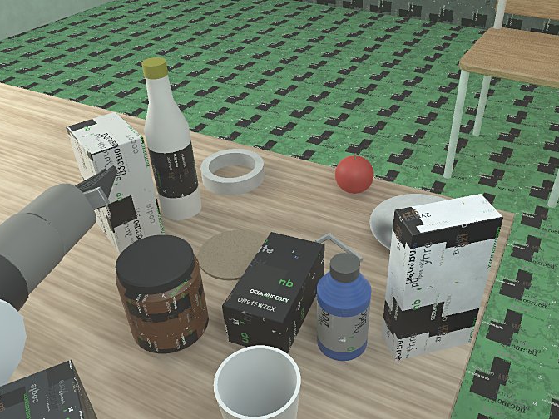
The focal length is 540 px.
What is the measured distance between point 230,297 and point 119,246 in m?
0.225

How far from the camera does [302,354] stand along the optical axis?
59.2cm

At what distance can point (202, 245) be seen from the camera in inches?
29.19

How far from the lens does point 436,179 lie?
202.6cm

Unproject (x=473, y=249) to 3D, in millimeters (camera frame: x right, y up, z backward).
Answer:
(184, -38, -501)

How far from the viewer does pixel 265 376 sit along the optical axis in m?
0.478

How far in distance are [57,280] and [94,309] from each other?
3.22 inches

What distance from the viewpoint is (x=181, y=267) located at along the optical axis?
555mm

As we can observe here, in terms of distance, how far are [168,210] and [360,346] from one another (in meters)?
0.360

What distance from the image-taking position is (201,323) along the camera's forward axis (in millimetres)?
605

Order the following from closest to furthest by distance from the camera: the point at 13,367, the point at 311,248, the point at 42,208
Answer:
the point at 13,367 < the point at 42,208 < the point at 311,248

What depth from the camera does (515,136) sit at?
2260mm

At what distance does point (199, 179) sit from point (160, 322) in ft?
1.171

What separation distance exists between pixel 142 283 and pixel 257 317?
0.122 metres

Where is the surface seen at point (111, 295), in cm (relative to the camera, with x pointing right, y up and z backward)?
(-21.0, -10.8, -67.9)

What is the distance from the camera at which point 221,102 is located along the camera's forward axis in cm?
263.7

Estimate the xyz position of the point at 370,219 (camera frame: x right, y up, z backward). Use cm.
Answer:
(12.8, -1.4, -75.0)

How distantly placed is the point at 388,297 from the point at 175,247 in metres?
0.234

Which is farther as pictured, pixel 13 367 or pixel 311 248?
pixel 311 248

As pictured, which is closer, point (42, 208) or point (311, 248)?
point (42, 208)

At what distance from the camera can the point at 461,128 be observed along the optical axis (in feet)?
7.664

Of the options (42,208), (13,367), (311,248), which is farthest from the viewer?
(311,248)
